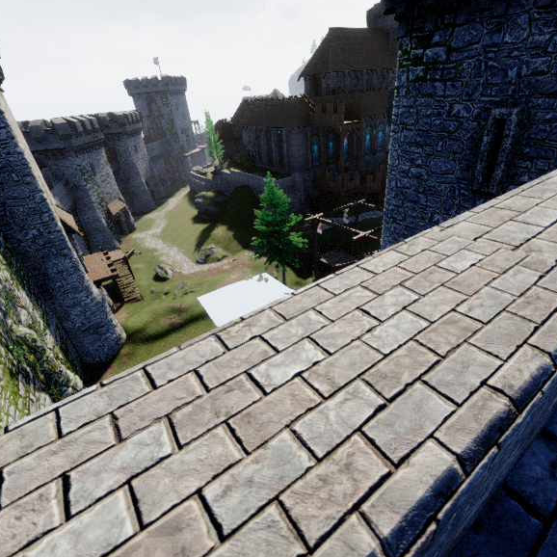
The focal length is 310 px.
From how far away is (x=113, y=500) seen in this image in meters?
0.76

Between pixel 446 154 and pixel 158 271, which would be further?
pixel 158 271

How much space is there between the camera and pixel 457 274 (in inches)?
58.8

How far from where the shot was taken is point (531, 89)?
324 inches

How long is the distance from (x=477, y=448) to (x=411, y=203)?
42.7ft

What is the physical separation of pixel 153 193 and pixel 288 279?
161 feet

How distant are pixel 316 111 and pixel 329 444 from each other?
148ft

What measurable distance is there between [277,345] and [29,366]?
16.1 metres

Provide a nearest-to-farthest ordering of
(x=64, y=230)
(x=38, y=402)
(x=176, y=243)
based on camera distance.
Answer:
(x=38, y=402) < (x=64, y=230) < (x=176, y=243)

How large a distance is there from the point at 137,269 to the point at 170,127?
56641 millimetres

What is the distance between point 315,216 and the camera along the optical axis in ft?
95.4

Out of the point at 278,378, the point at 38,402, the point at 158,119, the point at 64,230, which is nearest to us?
the point at 278,378

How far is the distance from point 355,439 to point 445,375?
0.39m

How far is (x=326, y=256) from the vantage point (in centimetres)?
3362

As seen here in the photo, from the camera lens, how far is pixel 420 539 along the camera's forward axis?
25.9 inches

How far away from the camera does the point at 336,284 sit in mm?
1515

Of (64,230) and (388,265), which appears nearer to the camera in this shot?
(388,265)

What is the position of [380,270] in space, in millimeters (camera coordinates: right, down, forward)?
(532, -40, 1596)

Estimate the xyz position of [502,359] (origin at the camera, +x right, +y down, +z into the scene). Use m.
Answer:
(0.76, 0.28, 1.01)

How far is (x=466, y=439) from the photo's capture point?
79 cm

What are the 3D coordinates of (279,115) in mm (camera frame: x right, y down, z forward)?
(287, -22923, 44224)

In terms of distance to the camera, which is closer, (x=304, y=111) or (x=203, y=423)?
(x=203, y=423)

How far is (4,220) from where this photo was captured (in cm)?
1983
